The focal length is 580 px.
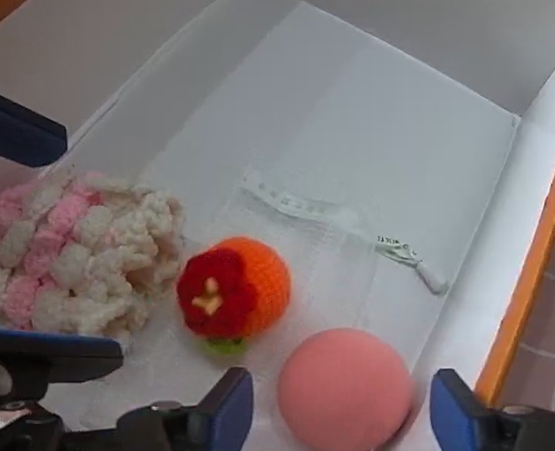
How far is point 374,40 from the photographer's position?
35.2 centimetres

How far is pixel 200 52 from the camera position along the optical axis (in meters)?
0.331

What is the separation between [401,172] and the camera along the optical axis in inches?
12.15

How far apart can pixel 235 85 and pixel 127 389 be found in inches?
6.89

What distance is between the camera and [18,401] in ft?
0.445

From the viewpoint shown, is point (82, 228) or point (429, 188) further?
point (429, 188)

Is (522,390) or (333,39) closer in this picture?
(522,390)

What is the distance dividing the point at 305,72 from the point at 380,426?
206 mm

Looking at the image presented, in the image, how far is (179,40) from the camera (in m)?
0.333

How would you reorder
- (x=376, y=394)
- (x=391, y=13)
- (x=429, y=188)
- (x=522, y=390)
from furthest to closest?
1. (x=391, y=13)
2. (x=429, y=188)
3. (x=522, y=390)
4. (x=376, y=394)

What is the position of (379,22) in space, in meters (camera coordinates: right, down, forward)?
(0.061, -0.126, 0.342)

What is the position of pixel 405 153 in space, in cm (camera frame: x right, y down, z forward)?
(7.0, -4.0, 31.5)

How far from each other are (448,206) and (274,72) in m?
0.125

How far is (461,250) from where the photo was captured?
0.290 metres

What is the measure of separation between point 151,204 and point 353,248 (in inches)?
4.00

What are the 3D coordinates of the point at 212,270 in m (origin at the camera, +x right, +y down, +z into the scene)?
(-0.027, 0.018, 0.237)

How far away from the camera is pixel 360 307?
0.272 metres

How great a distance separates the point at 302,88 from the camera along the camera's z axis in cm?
32.6

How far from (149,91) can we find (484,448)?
0.272m

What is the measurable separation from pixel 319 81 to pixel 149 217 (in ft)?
0.471

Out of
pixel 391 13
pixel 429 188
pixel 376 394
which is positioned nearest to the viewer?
pixel 376 394

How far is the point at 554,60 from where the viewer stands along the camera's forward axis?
0.951 ft
